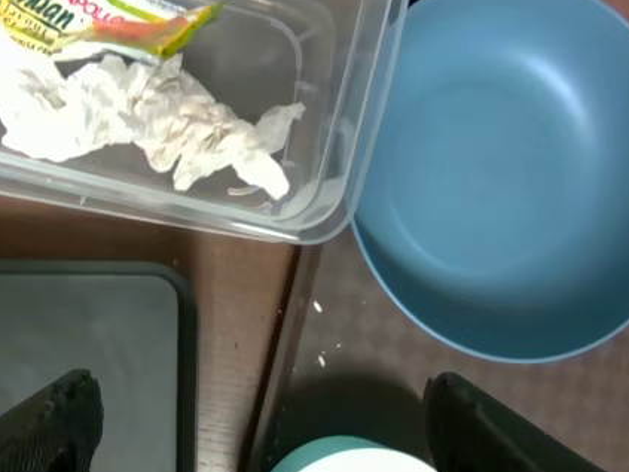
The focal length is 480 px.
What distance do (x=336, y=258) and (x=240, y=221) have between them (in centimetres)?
6.1

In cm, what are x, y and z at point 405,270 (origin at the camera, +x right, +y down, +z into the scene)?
(5.2, 2.0, 29.1)

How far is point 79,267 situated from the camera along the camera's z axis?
24.7 cm

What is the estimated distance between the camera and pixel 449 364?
11.94 inches

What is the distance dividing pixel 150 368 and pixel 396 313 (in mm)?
144

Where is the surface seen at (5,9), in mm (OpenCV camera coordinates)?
(-153, -112, 220)

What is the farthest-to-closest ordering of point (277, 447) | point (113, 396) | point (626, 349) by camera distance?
point (626, 349) → point (277, 447) → point (113, 396)

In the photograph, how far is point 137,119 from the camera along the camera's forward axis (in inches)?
8.16

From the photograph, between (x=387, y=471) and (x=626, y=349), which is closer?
(x=387, y=471)

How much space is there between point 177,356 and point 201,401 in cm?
2.9

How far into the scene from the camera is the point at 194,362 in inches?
10.31

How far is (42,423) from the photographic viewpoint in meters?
0.070

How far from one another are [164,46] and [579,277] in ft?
0.878

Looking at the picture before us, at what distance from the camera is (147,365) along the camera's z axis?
10.04 inches

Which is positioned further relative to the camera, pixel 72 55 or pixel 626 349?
pixel 626 349

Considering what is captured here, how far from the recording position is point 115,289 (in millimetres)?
251

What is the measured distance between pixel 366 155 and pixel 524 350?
0.505 ft

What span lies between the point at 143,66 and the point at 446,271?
0.207 metres

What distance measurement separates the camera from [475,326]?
0.279m

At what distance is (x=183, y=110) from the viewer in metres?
0.224

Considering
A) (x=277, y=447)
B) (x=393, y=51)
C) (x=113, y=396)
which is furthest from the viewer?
(x=277, y=447)

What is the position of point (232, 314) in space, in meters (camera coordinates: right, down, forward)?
(-0.047, 0.044, 0.271)

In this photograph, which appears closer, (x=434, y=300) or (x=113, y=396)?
(x=113, y=396)
